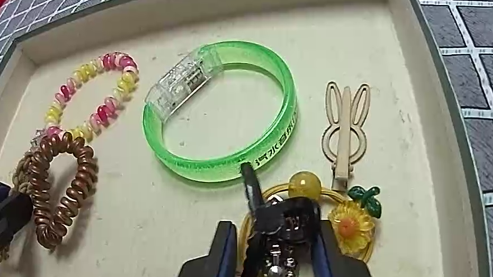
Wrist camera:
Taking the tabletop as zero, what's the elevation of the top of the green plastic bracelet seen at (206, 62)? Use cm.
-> 2 cm
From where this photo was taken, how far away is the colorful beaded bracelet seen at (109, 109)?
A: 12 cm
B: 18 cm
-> B: 18 cm
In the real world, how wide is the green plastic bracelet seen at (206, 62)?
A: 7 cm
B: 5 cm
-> A: 7 cm
